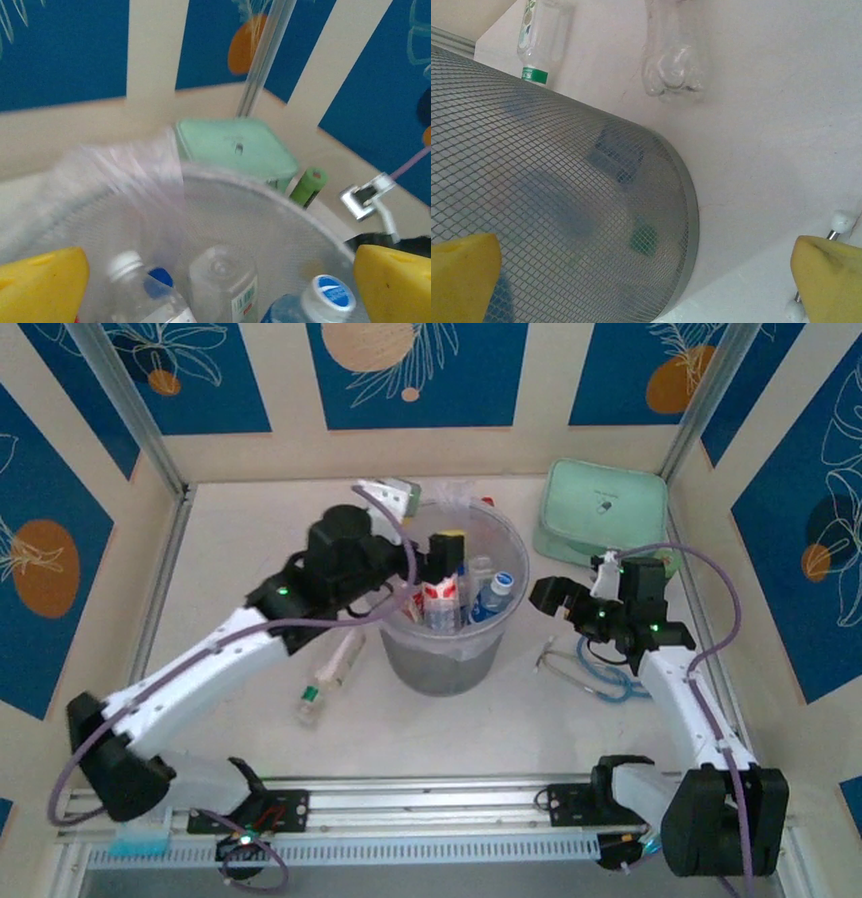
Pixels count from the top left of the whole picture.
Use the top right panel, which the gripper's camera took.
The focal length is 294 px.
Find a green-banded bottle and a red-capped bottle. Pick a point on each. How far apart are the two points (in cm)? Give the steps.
Green-banded bottle: pixel (542, 28), depth ≈ 43.0 cm
Red-capped bottle: pixel (675, 32), depth ≈ 29.6 cm
Offset across the image ≈ 18.9 cm
Depth offset = 43.0 - 29.6 = 13.4 cm
Straight-line distance = √(offset across the image² + depth offset²) = √(18.9² + 13.4²) = 23.2 cm
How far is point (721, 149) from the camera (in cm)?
25.4
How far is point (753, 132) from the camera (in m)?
0.236
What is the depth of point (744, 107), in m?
0.244
